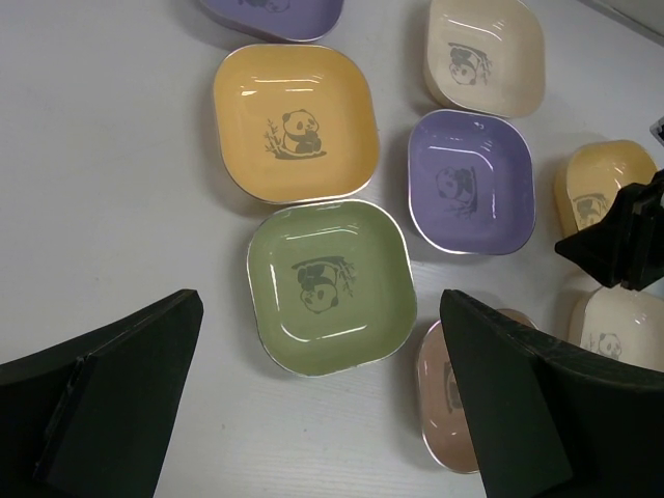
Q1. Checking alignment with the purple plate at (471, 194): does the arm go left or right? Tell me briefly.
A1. To center on the purple plate at (471, 194), the arm must translate right.

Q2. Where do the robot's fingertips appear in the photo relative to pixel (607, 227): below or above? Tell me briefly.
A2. In the photo, the robot's fingertips are below pixel (607, 227).

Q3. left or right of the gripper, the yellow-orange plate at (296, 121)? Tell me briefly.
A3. To reach the yellow-orange plate at (296, 121), the hand has to go left.

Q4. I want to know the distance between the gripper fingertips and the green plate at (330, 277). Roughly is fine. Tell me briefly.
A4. From the fingertips, the distance to the green plate at (330, 277) comes to 227 millimeters.

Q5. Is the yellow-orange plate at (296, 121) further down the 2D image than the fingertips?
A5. No.

